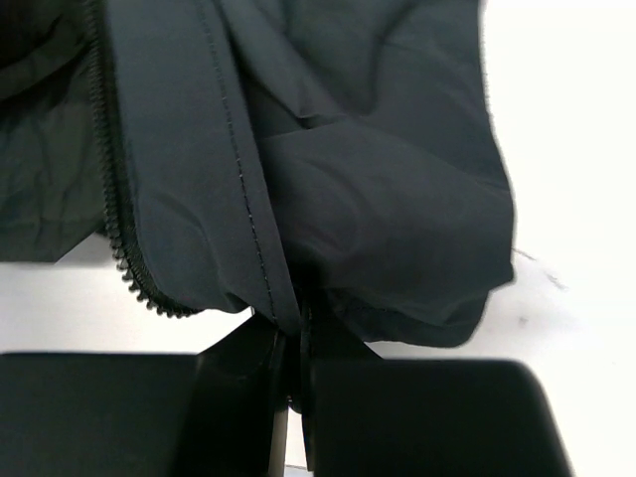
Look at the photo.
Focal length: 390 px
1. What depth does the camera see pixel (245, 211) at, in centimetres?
11 centimetres
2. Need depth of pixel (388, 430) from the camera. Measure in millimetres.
31 millimetres
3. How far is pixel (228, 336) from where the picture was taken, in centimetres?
9 centimetres
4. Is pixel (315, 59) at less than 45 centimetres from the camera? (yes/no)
Yes
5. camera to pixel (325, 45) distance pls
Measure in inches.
8 inches
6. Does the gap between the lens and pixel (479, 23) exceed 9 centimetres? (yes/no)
Yes
